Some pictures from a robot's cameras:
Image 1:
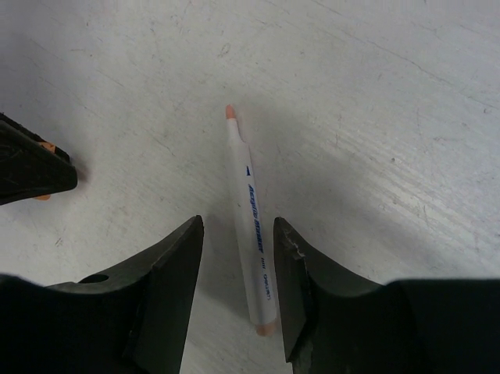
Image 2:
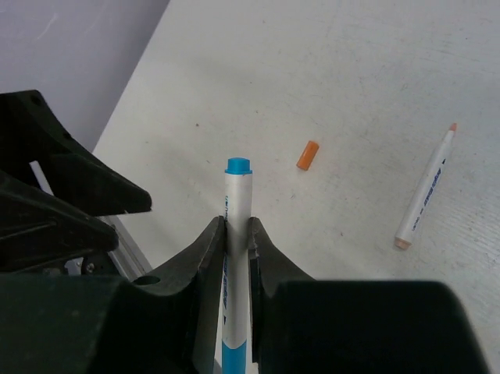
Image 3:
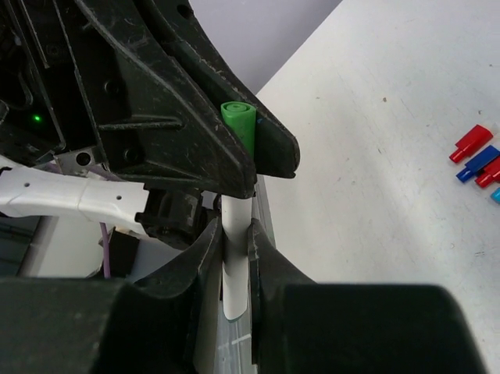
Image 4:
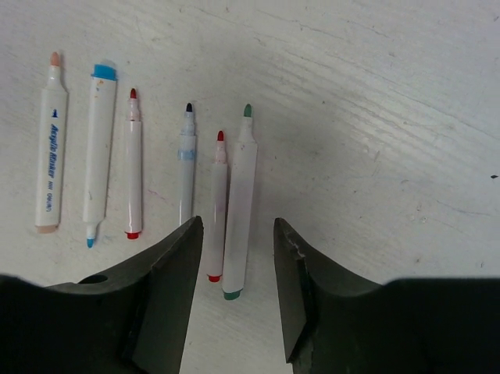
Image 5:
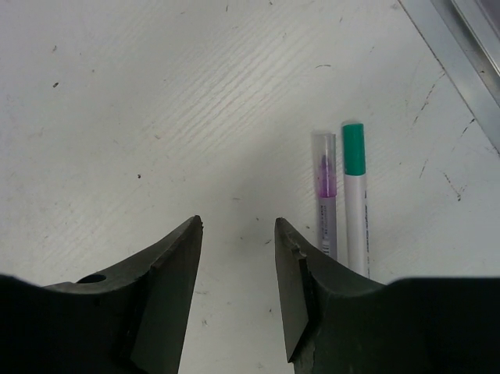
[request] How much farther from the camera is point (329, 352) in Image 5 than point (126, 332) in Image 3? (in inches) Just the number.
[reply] 0.9
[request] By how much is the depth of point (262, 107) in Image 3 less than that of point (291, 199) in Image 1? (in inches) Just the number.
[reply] 1.7
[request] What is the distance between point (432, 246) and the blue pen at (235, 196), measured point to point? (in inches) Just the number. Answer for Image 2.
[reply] 7.6
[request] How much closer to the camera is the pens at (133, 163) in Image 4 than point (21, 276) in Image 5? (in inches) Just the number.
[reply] 2.3
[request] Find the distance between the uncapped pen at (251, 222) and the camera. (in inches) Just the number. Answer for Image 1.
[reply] 6.0
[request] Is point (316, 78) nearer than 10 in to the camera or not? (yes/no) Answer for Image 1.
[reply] yes
